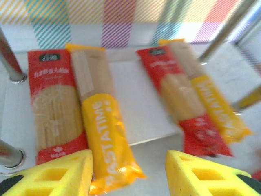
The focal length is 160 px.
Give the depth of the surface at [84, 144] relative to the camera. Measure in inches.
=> approximately 9.8 in
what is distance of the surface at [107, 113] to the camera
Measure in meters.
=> approximately 0.259 m
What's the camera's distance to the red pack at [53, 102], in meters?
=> approximately 0.264 m
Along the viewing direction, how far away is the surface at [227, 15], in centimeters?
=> approximately 53.5 cm
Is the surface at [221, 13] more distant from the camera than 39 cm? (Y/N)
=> Y
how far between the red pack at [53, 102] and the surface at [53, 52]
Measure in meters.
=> approximately 0.123 m
